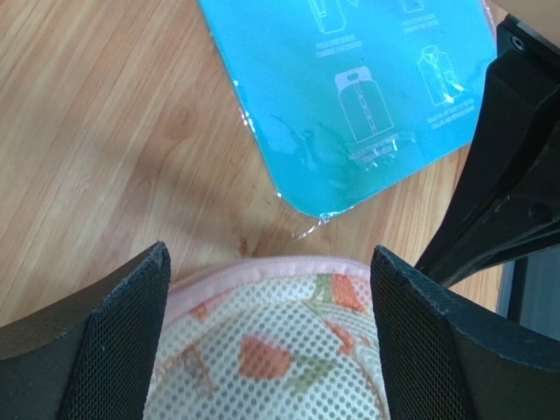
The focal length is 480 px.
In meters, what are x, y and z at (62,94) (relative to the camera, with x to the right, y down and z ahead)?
(-0.096, -0.051, 0.204)

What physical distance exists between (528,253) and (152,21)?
211 millimetres

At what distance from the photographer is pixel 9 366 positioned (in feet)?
0.199

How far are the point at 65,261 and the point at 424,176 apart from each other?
231 millimetres

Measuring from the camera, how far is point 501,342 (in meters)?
0.079

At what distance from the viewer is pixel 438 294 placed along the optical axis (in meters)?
0.106

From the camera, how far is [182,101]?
23.4cm

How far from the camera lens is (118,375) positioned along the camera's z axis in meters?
0.102

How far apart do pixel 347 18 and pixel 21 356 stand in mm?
287

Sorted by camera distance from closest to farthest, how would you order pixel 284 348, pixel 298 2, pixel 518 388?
pixel 518 388
pixel 284 348
pixel 298 2

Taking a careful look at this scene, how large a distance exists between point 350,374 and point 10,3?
210 millimetres

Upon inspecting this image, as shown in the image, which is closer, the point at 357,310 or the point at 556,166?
the point at 556,166

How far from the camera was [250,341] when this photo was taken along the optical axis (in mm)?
180

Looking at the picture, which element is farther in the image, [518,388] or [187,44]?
[187,44]

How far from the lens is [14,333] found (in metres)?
0.082

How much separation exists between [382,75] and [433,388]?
0.831ft

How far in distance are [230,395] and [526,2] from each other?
0.150 meters

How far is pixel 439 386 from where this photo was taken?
9.0 cm

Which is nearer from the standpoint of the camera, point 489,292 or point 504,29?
point 504,29

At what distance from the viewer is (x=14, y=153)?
7.53 inches

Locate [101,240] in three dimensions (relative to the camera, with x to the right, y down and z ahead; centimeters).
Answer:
(-7.8, 1.3, 20.5)

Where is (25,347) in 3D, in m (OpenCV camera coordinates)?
(-0.039, 0.021, 0.072)

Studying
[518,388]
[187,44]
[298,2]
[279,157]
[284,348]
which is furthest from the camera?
[298,2]
